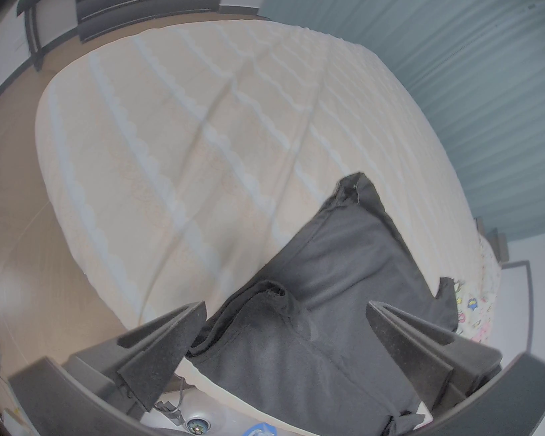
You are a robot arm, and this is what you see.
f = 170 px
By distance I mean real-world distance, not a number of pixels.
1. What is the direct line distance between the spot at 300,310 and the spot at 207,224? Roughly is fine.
12 cm.
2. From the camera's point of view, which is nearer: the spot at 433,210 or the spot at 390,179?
The spot at 390,179.
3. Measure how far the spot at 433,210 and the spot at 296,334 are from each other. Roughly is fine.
52 cm.
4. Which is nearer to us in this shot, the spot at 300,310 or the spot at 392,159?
The spot at 300,310.
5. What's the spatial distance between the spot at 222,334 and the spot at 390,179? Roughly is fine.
37 cm.
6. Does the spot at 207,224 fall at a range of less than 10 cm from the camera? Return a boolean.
False
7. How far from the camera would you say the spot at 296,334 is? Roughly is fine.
15 cm.
